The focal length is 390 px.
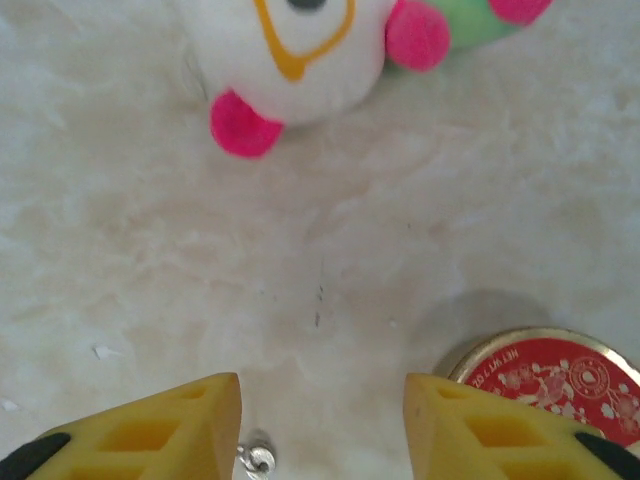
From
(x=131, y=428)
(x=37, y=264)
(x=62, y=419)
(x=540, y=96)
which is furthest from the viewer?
(x=540, y=96)

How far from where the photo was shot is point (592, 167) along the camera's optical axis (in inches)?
9.11

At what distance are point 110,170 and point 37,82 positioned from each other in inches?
3.39

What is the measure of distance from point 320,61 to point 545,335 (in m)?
0.16

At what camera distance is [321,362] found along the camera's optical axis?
0.20 metres

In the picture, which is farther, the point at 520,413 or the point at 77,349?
the point at 77,349

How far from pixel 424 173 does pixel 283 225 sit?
0.290ft

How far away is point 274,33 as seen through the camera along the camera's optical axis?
173 millimetres

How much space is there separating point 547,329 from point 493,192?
89 millimetres

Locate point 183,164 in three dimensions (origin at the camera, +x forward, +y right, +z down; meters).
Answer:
(0.236, -0.082, -0.048)

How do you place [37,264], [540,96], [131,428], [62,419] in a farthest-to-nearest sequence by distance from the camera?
[540,96], [37,264], [62,419], [131,428]

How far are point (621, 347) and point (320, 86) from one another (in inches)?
8.00

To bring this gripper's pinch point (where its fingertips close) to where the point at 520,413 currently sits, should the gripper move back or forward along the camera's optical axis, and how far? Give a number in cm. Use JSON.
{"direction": "back", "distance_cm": 2.3}

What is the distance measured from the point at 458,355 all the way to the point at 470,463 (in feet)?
0.51

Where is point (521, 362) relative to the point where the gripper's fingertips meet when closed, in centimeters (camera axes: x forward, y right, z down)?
(7.2, 8.4, 1.5)

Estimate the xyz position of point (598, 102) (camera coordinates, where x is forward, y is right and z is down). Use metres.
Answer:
(0.243, 0.174, -0.089)

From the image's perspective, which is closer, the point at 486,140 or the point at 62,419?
the point at 62,419

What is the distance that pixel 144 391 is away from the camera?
20.1 cm

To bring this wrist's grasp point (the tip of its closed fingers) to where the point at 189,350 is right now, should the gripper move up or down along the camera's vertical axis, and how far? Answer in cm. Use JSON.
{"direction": "down", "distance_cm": 2.0}

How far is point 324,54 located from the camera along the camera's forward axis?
0.18 meters

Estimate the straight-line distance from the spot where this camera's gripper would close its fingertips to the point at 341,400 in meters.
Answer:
0.11

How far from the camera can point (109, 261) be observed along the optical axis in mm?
220

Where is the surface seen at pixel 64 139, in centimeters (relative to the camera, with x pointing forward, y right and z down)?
(24.2, -15.9, -6.5)

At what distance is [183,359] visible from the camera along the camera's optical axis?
0.20 meters

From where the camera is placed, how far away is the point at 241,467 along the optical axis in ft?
0.62

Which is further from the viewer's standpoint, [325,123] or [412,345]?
[325,123]

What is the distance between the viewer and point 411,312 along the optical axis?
0.688 ft
